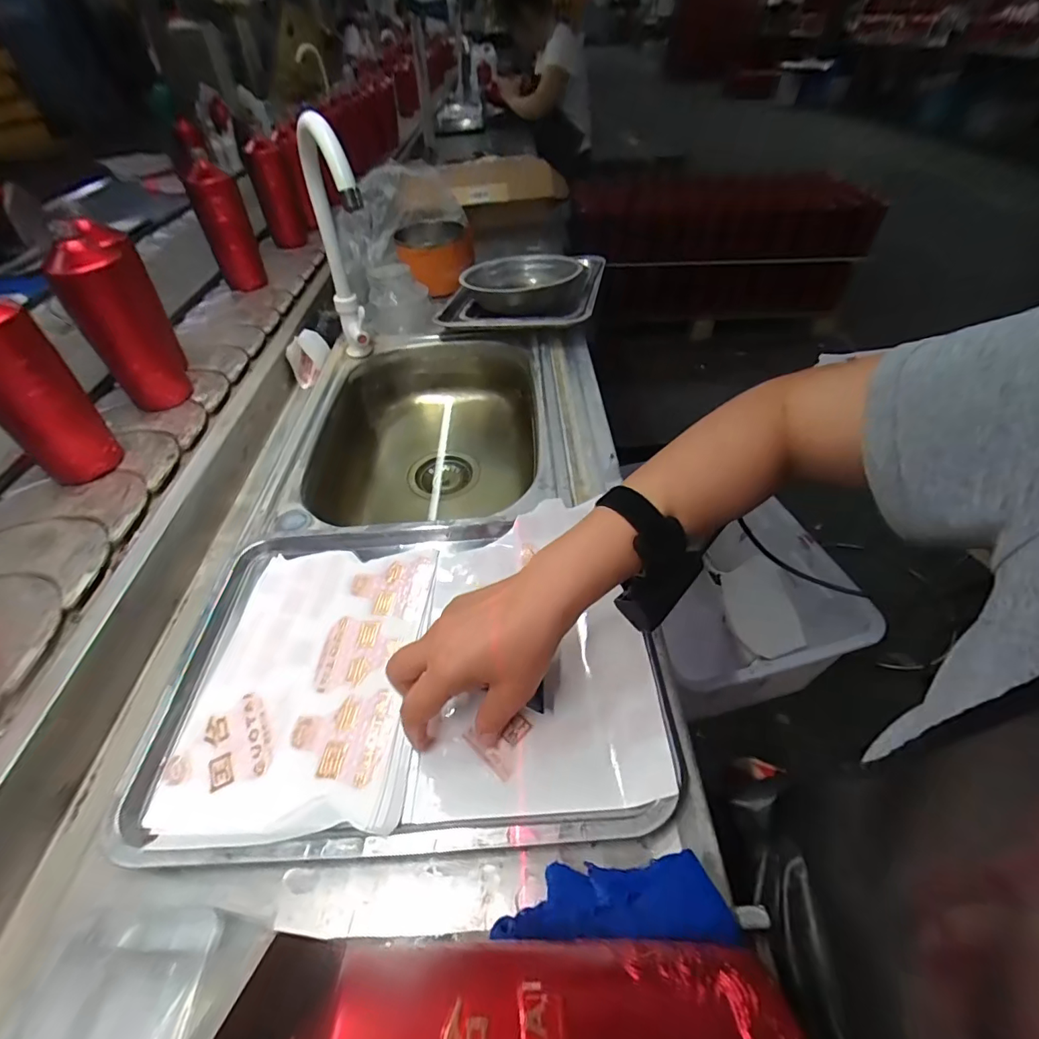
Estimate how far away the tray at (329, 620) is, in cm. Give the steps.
Edge pixels: (112, 817), (682, 770)
True size ≈ 47.2 cm
Size in pixels = √((682 − 112)² + (817 − 770)²) = 572 px
Focal length ≈ 500 px
Distance from the camera = focal length × true size / size in pixels = 500 × 47.2 / 572 = 41.3 cm
